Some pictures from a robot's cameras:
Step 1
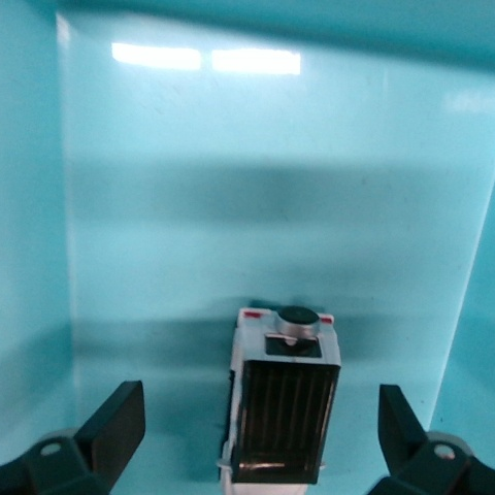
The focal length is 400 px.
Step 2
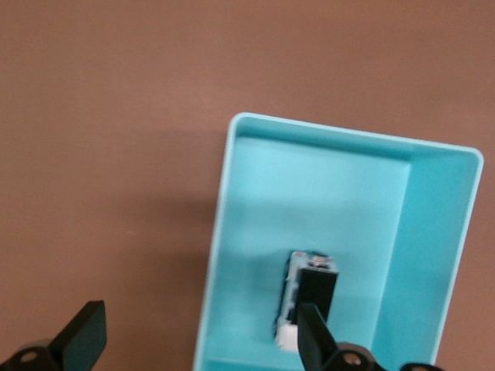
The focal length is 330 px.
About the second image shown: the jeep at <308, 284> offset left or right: Right by 11cm
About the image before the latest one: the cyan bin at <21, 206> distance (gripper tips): 12cm
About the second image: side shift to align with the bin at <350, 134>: Right by 13cm
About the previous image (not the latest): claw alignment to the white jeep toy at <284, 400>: Right by 1cm; down by 1cm
